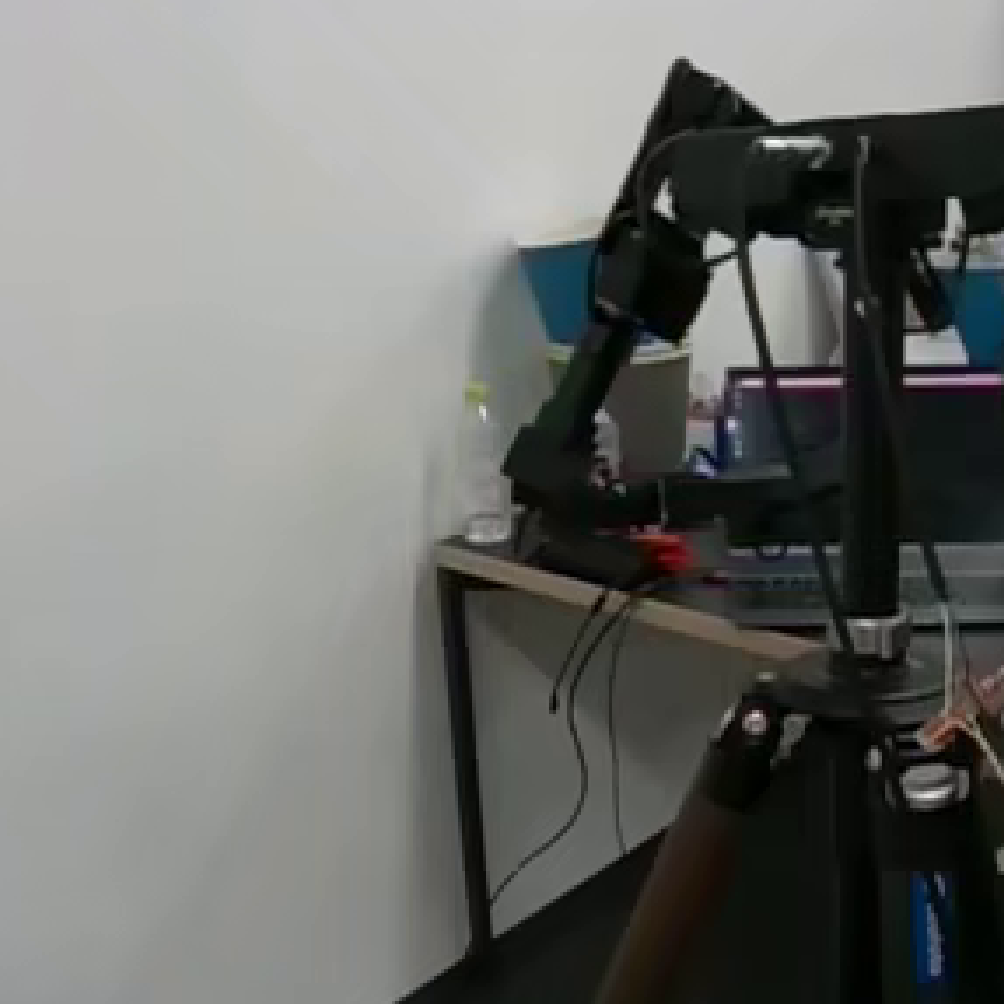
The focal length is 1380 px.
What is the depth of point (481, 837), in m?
2.03
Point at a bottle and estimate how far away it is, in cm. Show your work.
Position in the image: (477, 502)
Endpoints: (484, 383), (484, 543)
Span in the image = 543 - 383 = 160 px
Physical span ≈ 21.4 cm
Distance = focal length × physical span / span in the image = 1380 × 21.4 / 160 = 184.6 cm
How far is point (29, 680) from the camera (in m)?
1.44
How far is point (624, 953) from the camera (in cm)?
82.7
